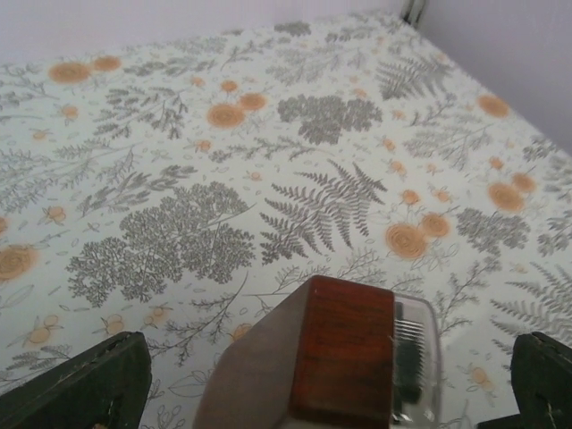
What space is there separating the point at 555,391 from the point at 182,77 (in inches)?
18.89

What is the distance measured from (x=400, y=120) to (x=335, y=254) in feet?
0.723

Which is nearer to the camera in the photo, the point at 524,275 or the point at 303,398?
the point at 303,398

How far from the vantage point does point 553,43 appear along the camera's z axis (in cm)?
48.9

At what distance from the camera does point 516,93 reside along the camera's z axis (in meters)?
0.558

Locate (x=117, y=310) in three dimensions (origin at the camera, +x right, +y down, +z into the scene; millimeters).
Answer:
(-124, 71, 298)

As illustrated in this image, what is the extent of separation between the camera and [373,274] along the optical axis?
33.6 centimetres

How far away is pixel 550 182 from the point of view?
0.432 metres

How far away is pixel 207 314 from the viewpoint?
0.303 metres

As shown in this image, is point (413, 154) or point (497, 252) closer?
point (497, 252)

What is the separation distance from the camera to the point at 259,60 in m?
0.511

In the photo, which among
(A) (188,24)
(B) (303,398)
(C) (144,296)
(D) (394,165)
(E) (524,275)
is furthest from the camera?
(A) (188,24)

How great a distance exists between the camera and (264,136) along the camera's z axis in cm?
42.7

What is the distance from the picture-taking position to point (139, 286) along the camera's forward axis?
311mm

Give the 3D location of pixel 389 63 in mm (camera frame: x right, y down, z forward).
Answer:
(150, -219, 546)

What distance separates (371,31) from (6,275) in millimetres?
559

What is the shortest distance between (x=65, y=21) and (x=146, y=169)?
0.688 feet
